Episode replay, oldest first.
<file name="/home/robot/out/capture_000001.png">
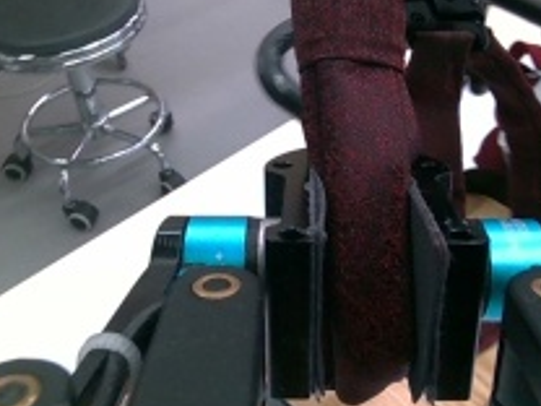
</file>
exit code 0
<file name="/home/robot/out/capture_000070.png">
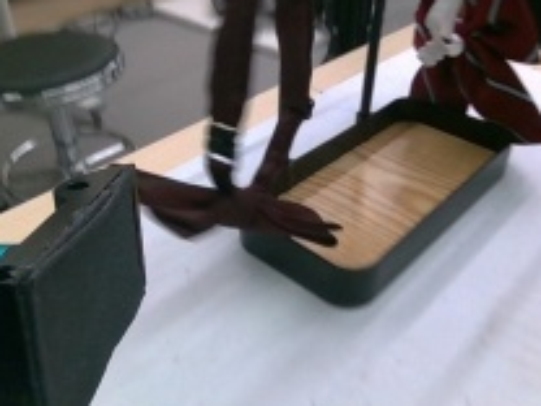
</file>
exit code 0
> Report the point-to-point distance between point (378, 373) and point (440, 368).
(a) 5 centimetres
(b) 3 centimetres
b
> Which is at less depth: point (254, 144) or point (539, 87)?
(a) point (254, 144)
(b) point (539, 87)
a
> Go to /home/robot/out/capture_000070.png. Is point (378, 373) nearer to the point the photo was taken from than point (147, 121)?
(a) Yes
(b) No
a
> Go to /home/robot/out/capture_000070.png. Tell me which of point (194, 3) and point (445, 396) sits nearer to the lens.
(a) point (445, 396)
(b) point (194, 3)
a
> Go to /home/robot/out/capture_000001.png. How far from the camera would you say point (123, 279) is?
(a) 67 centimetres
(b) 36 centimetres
b
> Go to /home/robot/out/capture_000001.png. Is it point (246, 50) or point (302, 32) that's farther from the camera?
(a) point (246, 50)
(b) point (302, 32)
a
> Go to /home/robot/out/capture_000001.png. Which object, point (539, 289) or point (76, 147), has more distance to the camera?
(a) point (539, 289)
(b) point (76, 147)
b
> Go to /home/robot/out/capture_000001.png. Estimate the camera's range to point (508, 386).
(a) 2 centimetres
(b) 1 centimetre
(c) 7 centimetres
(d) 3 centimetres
c
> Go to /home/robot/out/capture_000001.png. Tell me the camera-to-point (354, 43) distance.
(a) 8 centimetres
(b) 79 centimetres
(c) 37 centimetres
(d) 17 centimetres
a
